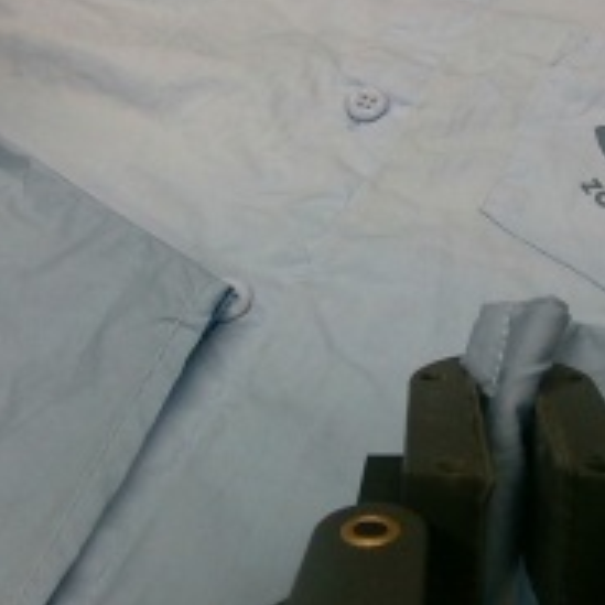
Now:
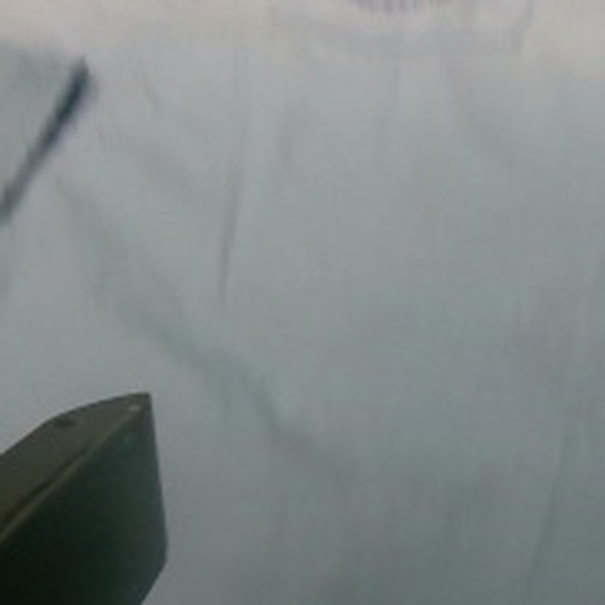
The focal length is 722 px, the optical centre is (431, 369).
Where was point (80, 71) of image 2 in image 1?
[231, 267]
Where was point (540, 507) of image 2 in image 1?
out of view
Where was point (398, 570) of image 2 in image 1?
out of view
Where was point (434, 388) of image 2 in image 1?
out of view
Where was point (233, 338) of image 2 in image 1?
out of view
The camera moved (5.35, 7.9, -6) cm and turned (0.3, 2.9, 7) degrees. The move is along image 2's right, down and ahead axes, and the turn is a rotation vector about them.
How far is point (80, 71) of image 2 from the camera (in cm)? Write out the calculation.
Same point in image 1: (231, 267)
Lens distortion: small
Corrected for the turn = (231, 267) rotated by (-0.3, -2.9, -7) degrees = (180, 297)
Disparity in y = 297 - 71 = 226 px
Pixels from centre = 297 - 369 = -72 px
Depth = (focal length * move down - pixels from centre * move ahead) / disparity = (722 * 7.9 - (-72) * (-6)) / 226 = (5703.8 - 432) / 226 = 5271.8 / 226 = 23.3 cm
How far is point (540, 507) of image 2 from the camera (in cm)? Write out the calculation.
Same point in image 1: out of view, so can't triangulate
Depth ≈ 14.4 cm
